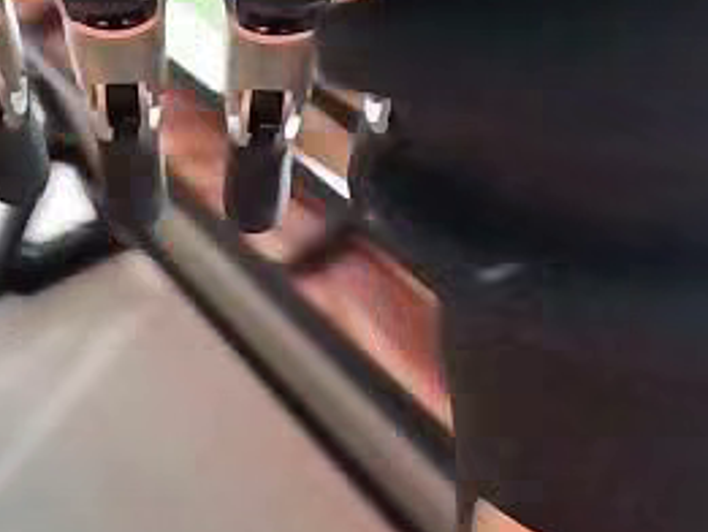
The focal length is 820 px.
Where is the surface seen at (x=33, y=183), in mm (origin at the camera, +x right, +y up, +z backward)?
(-65, 17, -165)

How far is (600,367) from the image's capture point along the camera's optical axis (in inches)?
2.78

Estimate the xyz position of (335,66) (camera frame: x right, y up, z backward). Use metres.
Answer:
(-0.002, 0.016, -0.070)

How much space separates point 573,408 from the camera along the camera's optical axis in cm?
7.5

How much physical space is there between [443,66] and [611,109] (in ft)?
0.038

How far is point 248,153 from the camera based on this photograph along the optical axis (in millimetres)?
178

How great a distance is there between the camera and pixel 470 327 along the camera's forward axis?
75mm

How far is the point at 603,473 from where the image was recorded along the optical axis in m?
0.078

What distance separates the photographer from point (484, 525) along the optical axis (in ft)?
0.300

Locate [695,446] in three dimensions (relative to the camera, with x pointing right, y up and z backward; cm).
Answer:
(2.9, -1.6, -7.5)

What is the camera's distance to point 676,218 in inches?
2.50

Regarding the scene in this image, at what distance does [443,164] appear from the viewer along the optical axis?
6.8 centimetres

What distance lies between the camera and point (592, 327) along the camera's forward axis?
0.066 m
